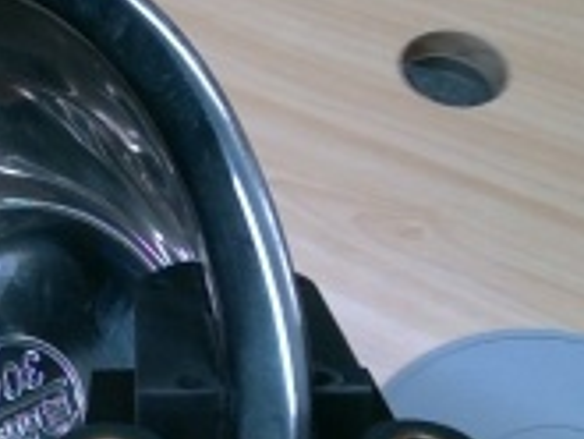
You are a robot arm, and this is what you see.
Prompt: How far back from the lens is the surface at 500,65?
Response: 0.388 meters

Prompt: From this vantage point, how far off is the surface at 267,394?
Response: 0.075 meters

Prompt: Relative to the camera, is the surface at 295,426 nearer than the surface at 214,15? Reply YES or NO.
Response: YES

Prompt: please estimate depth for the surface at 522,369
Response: 0.291 meters

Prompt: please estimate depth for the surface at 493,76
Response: 0.388 meters

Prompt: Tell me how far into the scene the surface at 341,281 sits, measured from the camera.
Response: 0.309 meters

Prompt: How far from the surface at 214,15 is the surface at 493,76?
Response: 0.136 meters

